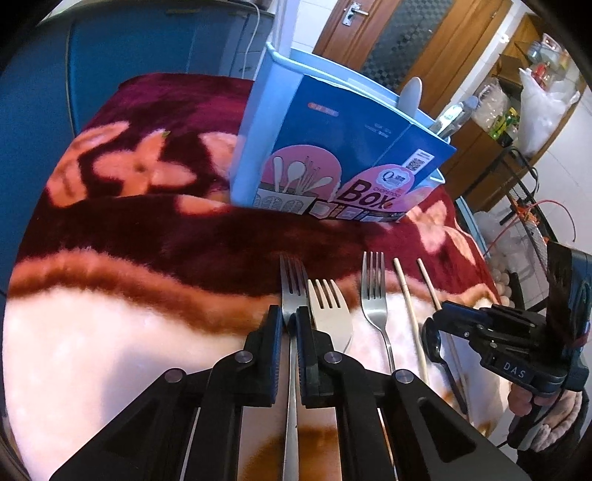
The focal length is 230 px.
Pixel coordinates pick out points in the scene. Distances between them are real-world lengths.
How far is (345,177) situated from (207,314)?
0.120 m

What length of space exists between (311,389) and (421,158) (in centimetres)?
15.2

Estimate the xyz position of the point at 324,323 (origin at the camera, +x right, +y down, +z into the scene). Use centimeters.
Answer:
(2.0, 4.2, 13.2)

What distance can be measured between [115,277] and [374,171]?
0.177 meters

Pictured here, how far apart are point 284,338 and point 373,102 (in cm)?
13.7

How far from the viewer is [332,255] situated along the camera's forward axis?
169mm

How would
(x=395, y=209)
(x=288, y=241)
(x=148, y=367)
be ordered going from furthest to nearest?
(x=395, y=209), (x=288, y=241), (x=148, y=367)

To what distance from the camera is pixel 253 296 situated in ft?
0.427

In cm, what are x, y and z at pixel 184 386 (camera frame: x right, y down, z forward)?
(-3.6, 4.6, 6.2)

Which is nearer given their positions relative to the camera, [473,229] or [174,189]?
[174,189]

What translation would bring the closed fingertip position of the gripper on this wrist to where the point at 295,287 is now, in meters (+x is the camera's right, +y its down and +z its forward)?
(0.003, -0.014, 0.007)

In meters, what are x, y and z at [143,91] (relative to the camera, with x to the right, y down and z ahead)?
(-0.215, -0.236, 0.216)

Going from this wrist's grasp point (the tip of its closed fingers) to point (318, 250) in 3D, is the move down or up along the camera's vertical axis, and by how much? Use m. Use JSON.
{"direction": "up", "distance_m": 0.037}

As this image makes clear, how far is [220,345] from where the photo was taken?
110mm

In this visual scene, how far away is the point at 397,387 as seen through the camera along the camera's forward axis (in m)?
0.060

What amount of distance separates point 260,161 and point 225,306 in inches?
3.49

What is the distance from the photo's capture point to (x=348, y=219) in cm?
19.9

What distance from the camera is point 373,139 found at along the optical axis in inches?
4.49

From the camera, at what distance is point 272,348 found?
3.40 inches

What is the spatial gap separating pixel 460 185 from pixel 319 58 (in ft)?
3.453

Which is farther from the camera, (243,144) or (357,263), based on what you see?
(357,263)

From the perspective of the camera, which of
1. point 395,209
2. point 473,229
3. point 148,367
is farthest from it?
point 473,229

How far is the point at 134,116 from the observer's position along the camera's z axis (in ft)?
0.596

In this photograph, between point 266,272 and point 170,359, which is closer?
point 170,359

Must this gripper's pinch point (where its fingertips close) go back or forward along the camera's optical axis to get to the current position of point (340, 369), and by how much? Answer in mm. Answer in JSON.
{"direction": "back", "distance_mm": 59}

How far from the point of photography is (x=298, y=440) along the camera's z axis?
0.095m

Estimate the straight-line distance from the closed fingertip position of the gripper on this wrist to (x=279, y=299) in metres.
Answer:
0.011
